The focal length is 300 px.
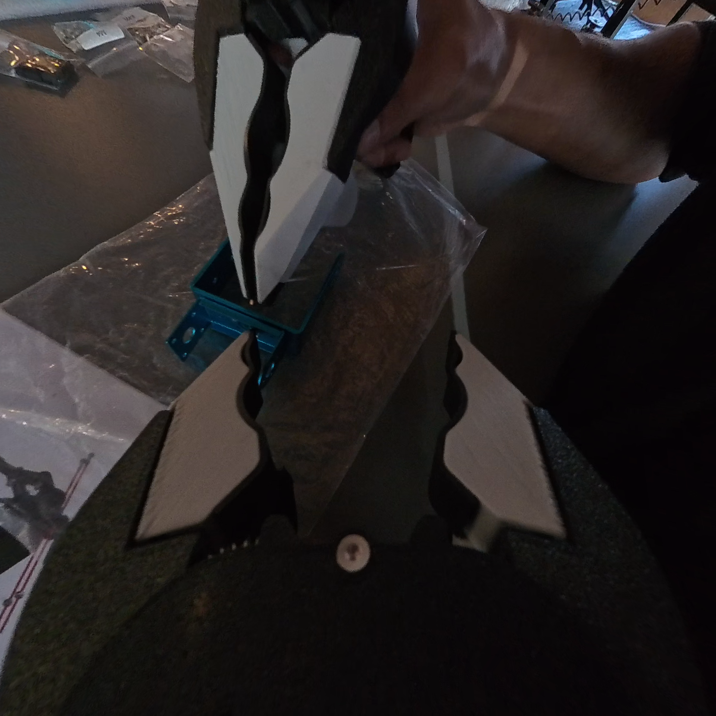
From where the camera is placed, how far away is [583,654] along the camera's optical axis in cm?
4.1

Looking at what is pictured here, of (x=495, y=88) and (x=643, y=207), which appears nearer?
(x=495, y=88)

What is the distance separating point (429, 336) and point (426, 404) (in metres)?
0.044

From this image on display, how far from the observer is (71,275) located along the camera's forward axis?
15.3 centimetres

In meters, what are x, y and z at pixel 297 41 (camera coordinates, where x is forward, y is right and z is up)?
(0.124, -0.025, 0.131)

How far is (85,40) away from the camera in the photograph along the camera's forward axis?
0.209m

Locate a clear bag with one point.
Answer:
[387, 310]

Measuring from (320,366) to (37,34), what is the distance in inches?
12.46

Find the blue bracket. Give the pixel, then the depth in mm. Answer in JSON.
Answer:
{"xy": [232, 321], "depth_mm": 147}

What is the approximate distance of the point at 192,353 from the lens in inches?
5.95

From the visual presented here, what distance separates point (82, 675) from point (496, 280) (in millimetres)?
249

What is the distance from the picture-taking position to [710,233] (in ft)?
0.482

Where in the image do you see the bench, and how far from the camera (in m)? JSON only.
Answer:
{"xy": [77, 154], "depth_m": 0.182}

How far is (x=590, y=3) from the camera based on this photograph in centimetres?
268.9

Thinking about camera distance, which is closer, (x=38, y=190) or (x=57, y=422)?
(x=57, y=422)

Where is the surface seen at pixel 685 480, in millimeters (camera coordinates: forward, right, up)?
(126, 137, -51)

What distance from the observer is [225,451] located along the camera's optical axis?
0.243 feet

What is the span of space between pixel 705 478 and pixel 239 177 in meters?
0.225

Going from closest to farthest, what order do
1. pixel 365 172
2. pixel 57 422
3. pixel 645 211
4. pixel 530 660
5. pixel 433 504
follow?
pixel 530 660 → pixel 433 504 → pixel 57 422 → pixel 365 172 → pixel 645 211

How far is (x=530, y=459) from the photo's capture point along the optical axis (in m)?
0.072
